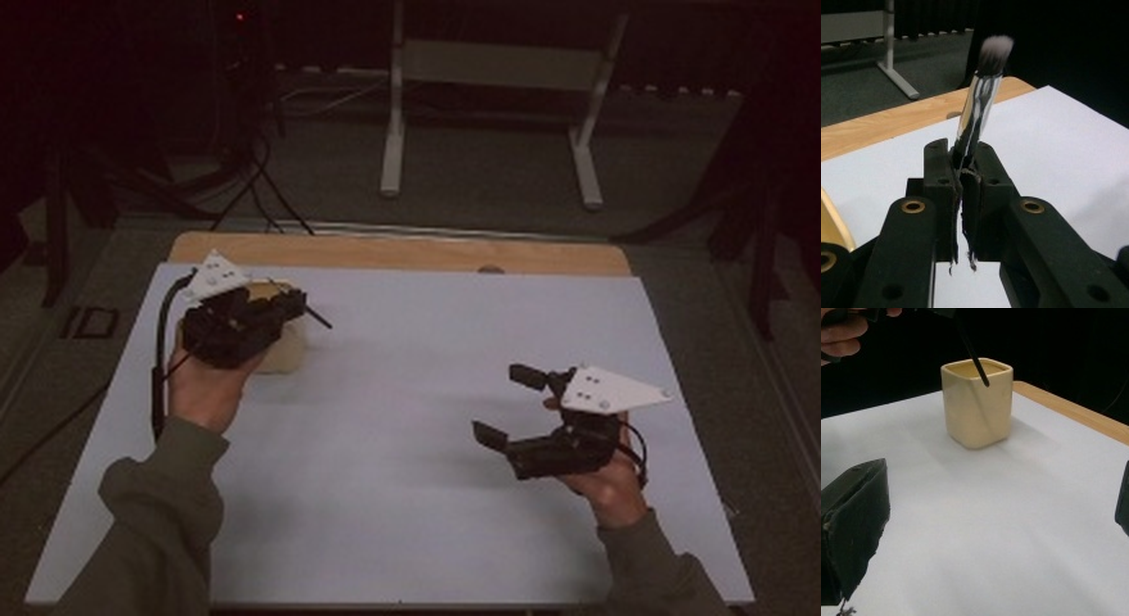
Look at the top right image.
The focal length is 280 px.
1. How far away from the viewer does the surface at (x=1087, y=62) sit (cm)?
120.4 cm
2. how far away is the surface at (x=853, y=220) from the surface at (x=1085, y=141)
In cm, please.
40.0 cm
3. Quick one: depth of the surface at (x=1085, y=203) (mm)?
397 mm
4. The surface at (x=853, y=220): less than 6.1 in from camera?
no
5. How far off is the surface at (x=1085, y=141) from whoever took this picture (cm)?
51.2 cm
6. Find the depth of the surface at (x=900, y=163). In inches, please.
14.7 in
